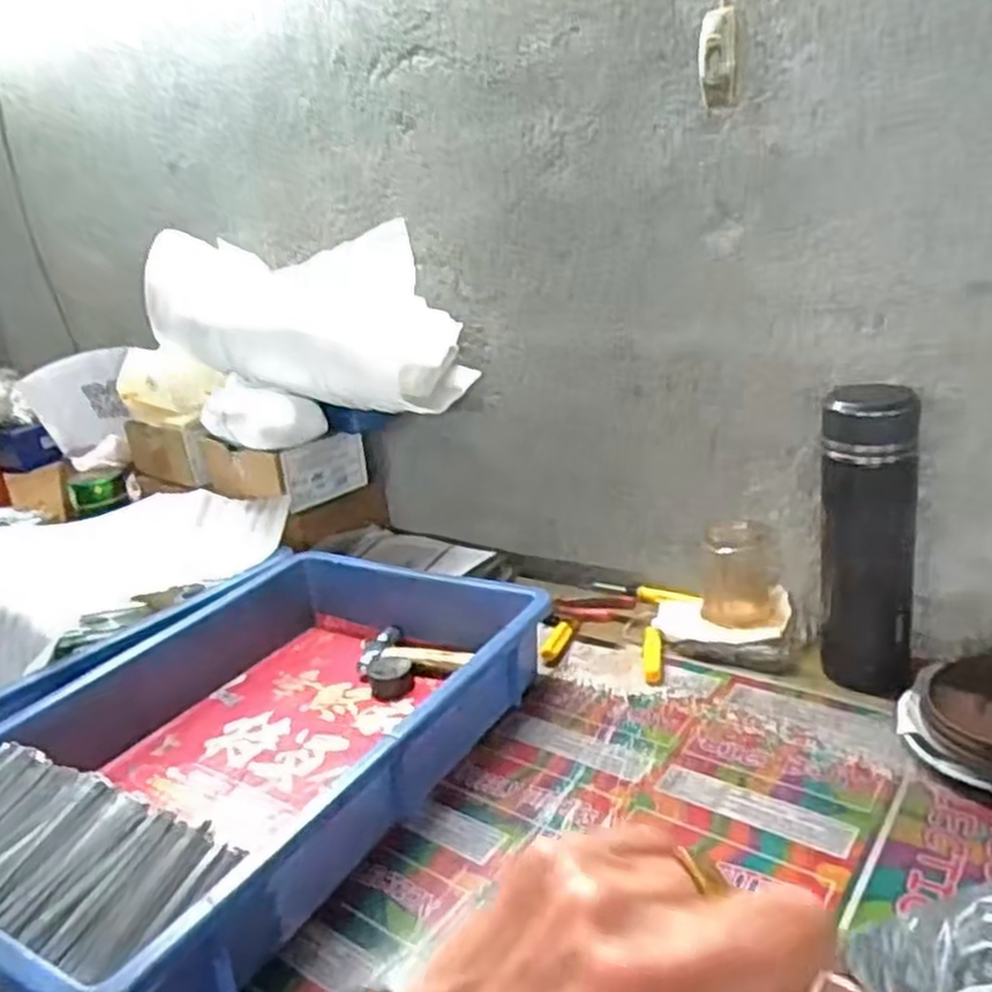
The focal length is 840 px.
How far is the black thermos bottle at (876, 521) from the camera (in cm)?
63.2
